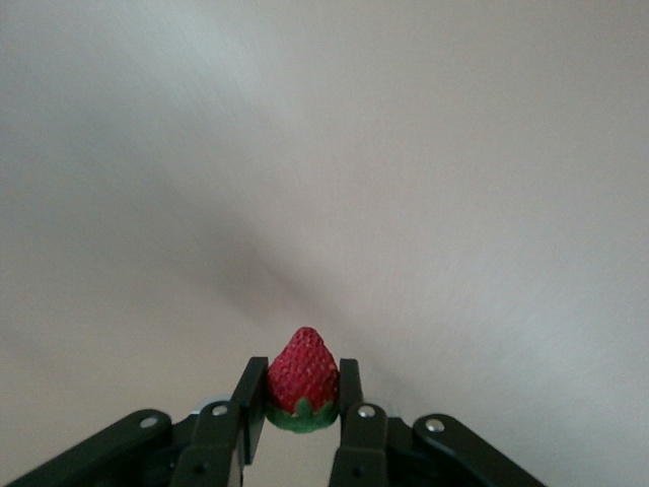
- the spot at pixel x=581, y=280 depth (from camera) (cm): 22.6
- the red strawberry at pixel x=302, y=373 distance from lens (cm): 13.6
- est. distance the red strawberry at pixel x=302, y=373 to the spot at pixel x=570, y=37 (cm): 23.1
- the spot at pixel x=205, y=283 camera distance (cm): 23.5
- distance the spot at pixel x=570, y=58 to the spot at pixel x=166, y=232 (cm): 25.2
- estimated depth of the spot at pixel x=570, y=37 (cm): 21.7
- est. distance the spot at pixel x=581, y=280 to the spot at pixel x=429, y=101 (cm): 13.5
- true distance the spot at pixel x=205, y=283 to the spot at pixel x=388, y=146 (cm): 13.5
